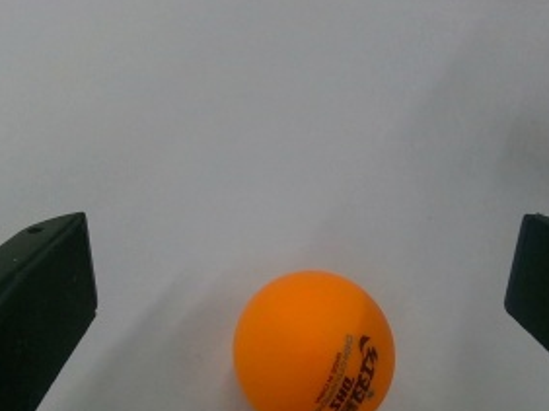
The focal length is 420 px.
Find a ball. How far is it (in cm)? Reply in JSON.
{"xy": [314, 355], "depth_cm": 9.0}
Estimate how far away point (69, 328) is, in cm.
8.0
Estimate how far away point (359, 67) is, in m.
0.221
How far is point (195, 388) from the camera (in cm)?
11.8
